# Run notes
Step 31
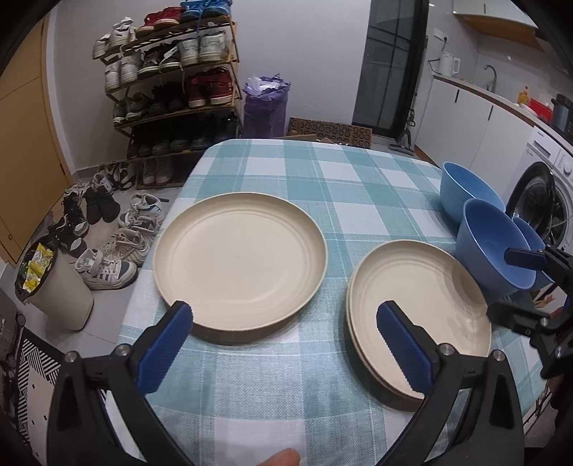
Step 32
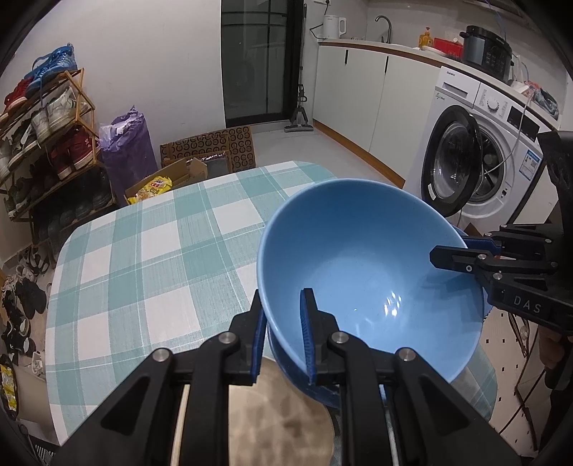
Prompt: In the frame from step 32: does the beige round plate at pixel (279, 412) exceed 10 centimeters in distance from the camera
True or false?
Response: true

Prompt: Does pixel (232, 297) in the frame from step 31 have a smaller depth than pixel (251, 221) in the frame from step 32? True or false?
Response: true

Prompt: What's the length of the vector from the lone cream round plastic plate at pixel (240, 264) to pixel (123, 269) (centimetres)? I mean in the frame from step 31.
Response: 68.9 centimeters

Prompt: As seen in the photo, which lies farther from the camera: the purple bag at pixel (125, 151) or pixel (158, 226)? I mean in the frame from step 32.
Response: the purple bag at pixel (125, 151)

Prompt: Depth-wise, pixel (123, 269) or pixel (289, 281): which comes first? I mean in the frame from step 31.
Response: pixel (289, 281)

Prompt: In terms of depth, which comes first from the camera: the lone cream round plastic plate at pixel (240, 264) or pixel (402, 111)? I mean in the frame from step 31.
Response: the lone cream round plastic plate at pixel (240, 264)

